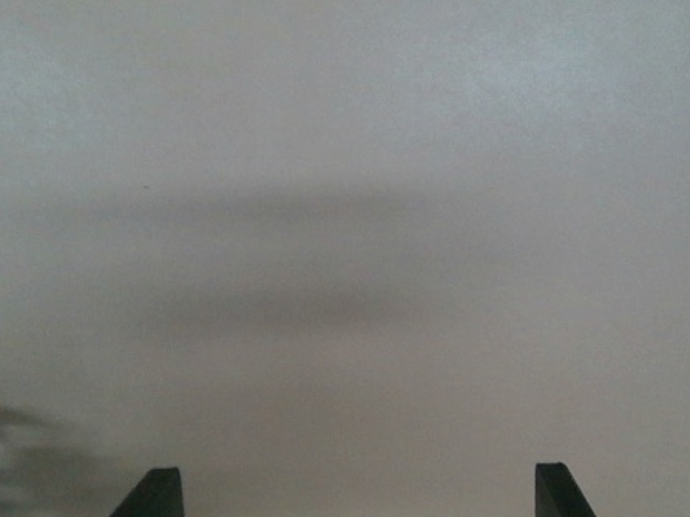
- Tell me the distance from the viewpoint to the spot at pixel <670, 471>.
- 59.7 cm
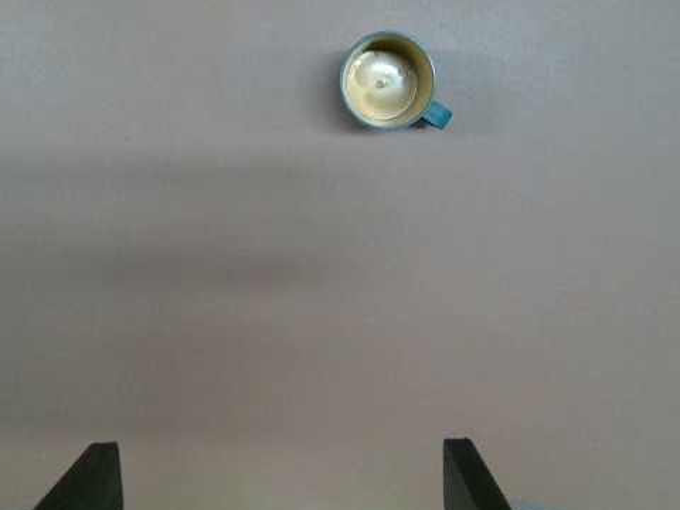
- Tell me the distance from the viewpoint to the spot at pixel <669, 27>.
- 54.6 cm
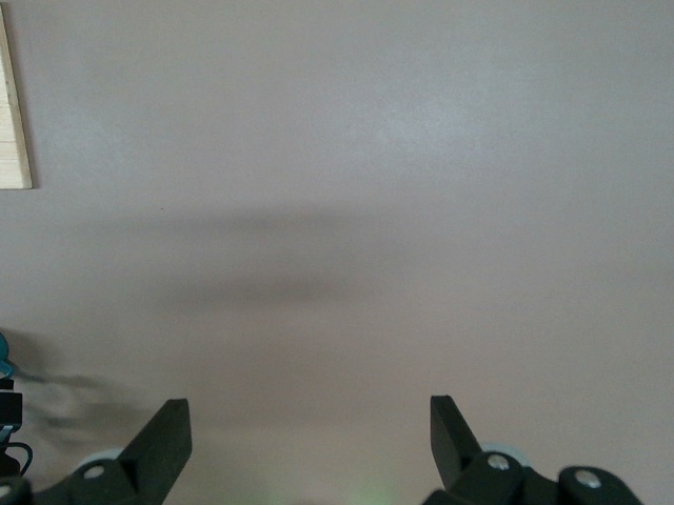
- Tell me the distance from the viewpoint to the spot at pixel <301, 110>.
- 54.7 cm
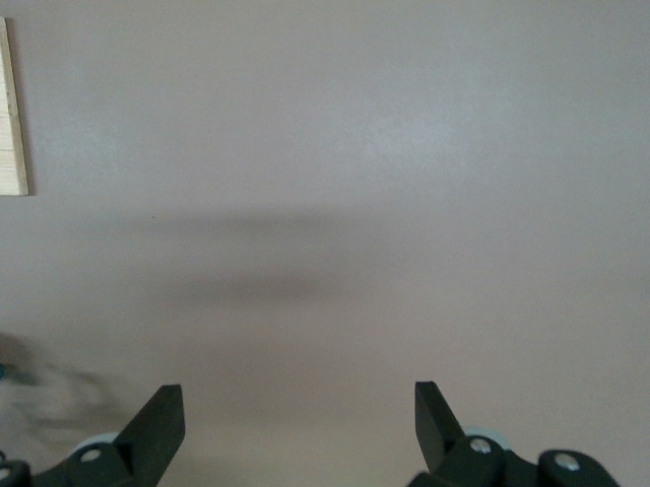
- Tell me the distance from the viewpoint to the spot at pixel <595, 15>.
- 50.1 cm
